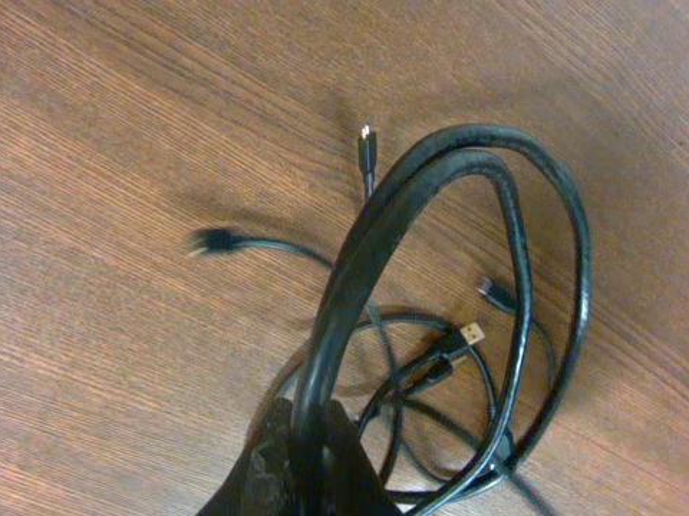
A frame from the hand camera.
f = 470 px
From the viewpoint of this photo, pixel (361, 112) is 300 millimeters away.
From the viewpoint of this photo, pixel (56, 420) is 245 millimeters away.
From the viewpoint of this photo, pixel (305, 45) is 284 millimeters away.
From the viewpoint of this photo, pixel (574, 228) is 366 millimeters away.
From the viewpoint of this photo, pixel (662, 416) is 413 millimeters away.
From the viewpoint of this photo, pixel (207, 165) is 267 millimeters away.
